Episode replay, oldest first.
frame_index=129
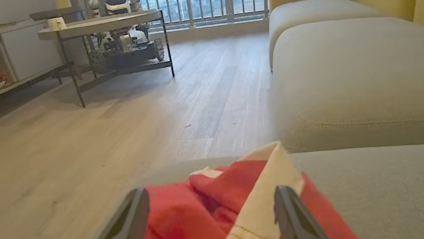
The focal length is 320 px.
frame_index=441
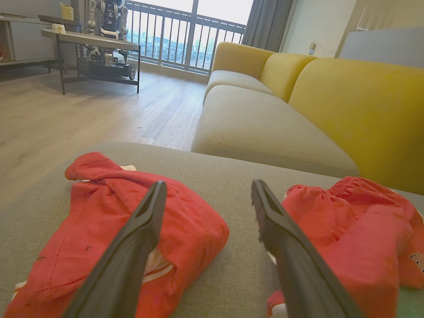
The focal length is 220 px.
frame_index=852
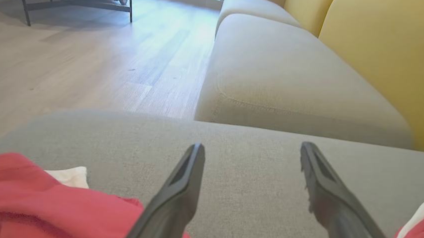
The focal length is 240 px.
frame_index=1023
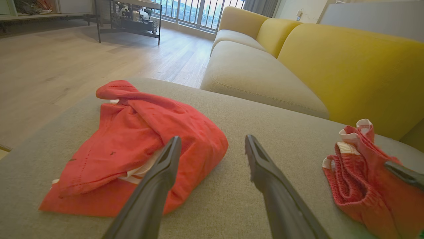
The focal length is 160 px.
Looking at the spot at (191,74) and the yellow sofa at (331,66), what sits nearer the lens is the yellow sofa at (331,66).
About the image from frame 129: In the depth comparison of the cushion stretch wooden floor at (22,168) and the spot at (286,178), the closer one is the spot at (286,178).
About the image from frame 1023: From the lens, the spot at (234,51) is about 111cm away.
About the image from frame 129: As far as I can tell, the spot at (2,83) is 216cm from the camera.
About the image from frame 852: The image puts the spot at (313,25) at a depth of 155cm.
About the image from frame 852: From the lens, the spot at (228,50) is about 81cm away.
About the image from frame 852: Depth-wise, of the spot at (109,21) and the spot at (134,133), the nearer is the spot at (134,133).
